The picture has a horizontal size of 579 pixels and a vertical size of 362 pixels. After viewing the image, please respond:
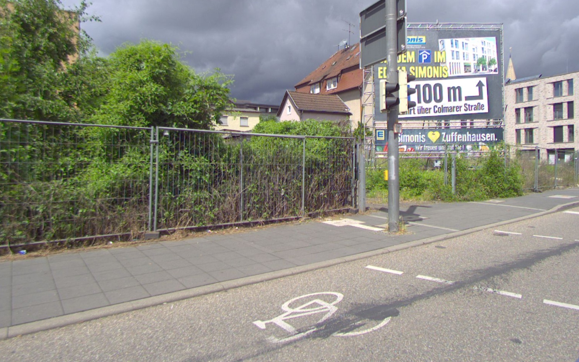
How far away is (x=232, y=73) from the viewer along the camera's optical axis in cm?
763

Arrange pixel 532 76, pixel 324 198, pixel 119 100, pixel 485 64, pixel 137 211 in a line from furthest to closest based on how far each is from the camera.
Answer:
1. pixel 532 76
2. pixel 485 64
3. pixel 324 198
4. pixel 119 100
5. pixel 137 211

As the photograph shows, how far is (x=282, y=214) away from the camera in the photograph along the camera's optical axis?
8.67 meters

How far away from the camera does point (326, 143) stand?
9.74 meters

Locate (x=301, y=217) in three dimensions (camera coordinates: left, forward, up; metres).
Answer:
(-0.29, 8.95, -0.82)

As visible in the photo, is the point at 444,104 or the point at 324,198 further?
the point at 444,104

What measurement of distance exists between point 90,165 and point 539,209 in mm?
11508

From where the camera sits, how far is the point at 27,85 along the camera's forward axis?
7380 millimetres

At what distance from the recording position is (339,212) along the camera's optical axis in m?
9.83

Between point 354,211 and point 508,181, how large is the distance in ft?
26.2

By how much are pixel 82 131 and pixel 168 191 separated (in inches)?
84.9

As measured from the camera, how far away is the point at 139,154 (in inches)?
286

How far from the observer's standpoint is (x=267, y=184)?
8444 millimetres

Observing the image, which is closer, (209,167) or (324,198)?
(209,167)

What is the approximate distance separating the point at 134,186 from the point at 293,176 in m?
3.48

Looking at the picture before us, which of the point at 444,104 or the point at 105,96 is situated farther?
the point at 444,104

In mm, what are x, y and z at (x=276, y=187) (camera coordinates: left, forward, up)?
(292, 8605, -133)

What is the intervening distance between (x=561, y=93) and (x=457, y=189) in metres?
57.2

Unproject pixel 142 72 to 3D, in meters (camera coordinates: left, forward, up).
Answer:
(3.04, 7.76, 2.14)

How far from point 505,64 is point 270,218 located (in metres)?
14.7

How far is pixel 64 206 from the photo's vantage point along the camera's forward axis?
6153 mm

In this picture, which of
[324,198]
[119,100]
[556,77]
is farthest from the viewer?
[556,77]

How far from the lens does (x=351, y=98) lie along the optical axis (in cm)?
3738
